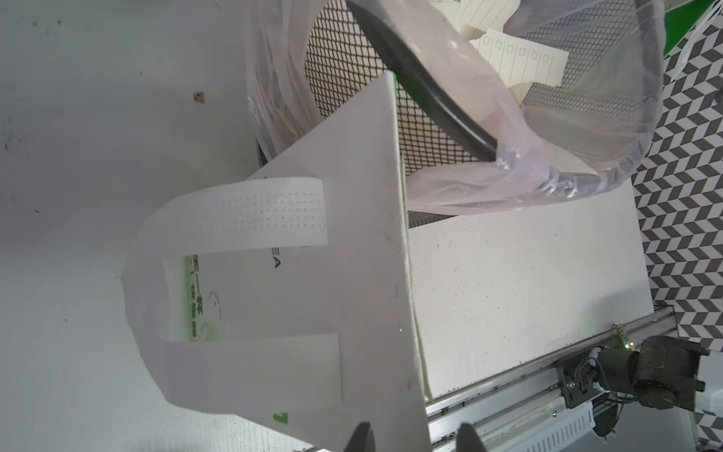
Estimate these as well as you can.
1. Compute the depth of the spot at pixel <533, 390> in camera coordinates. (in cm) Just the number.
45.8
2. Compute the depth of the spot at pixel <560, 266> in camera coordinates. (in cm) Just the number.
52.8
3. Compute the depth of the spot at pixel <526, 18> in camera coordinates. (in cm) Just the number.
27.3
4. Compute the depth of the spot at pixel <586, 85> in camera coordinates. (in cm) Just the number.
23.0
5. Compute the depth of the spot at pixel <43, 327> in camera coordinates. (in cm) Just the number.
28.0
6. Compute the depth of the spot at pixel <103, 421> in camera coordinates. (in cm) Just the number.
28.2
